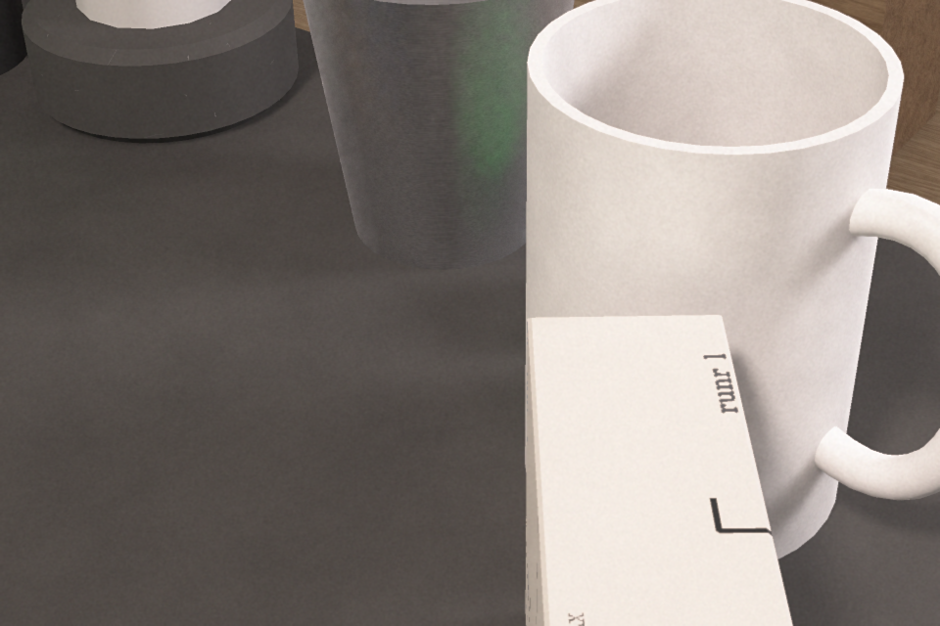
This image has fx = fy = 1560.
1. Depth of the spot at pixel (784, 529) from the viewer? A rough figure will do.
about 36 cm
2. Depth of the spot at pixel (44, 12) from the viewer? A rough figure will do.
about 54 cm
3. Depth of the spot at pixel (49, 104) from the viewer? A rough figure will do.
about 54 cm
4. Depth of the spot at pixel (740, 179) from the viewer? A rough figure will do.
about 30 cm
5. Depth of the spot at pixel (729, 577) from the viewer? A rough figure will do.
about 25 cm
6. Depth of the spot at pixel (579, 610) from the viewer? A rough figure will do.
about 24 cm
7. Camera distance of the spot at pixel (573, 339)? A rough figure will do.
about 30 cm
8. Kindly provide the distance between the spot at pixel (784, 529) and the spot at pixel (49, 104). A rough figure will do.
about 31 cm
